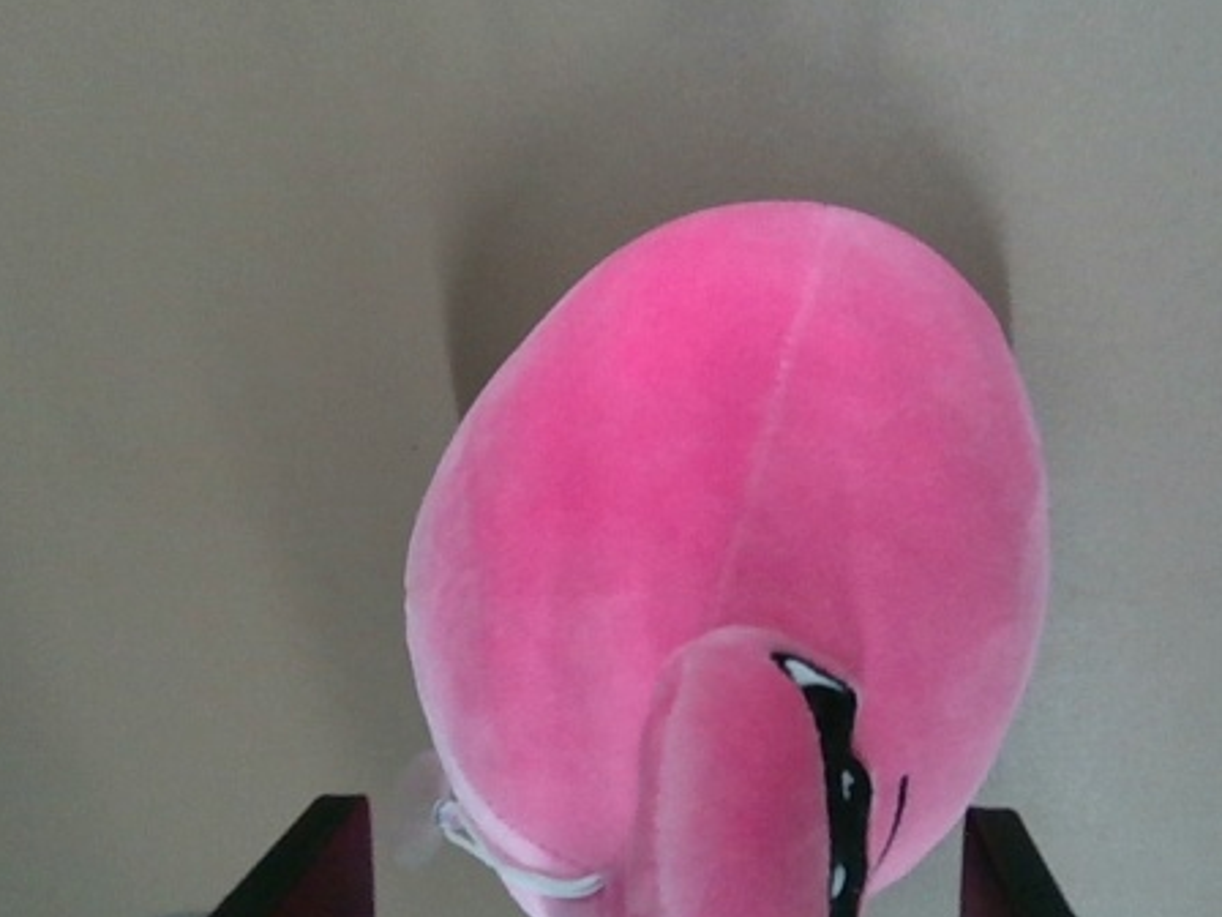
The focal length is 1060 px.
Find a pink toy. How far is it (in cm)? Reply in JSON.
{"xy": [729, 574], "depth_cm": 16.8}
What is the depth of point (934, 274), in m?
0.210
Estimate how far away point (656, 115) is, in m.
0.267
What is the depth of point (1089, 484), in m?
0.288
